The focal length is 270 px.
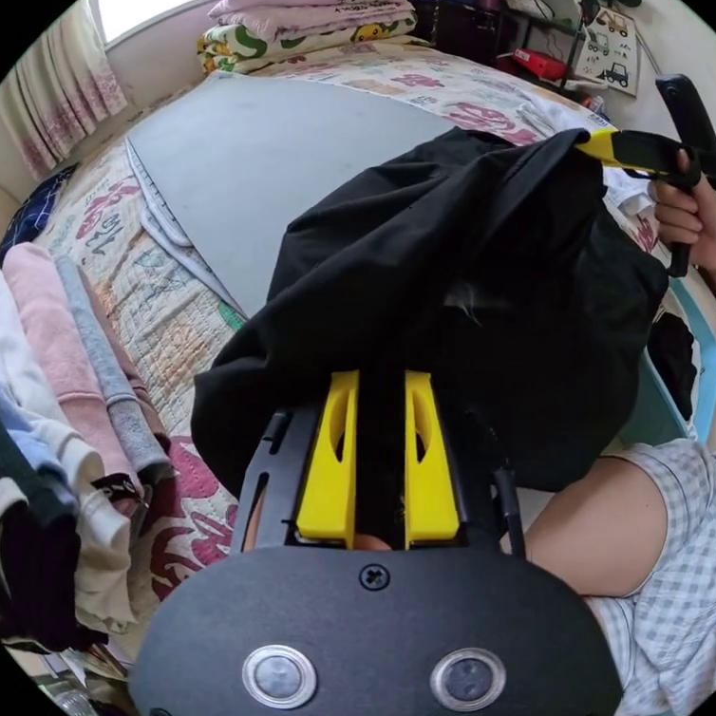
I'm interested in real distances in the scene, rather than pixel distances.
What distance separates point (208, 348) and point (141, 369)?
0.109m

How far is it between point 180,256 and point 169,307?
8.3cm

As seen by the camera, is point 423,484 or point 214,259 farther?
point 214,259

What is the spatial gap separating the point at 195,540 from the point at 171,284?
1.041 ft

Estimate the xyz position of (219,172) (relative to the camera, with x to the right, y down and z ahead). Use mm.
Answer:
(-245, -320, 366)

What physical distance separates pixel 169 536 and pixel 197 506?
56mm

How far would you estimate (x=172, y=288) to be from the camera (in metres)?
0.314

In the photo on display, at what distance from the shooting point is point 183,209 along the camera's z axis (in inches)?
13.29

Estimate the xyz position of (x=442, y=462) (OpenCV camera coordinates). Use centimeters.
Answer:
(2.5, 3.2, 7.4)

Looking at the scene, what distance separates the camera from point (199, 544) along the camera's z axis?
0.189 metres

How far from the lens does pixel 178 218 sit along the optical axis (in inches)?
12.97

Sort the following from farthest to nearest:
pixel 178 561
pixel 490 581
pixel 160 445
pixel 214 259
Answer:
pixel 214 259, pixel 160 445, pixel 178 561, pixel 490 581

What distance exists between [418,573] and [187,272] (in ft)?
1.337

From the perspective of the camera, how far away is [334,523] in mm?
60

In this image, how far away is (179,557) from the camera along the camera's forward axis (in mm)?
183

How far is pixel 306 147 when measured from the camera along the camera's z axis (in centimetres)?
37.0

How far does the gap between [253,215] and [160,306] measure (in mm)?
172

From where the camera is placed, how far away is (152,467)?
0.210 m

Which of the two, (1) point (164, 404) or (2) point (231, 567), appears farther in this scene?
(1) point (164, 404)

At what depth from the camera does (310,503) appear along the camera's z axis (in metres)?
0.066

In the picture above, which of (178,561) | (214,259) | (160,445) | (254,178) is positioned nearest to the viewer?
(178,561)

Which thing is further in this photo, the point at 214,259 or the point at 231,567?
the point at 214,259

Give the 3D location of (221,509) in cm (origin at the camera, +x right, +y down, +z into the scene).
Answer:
(-12.5, 13.4, 20.1)
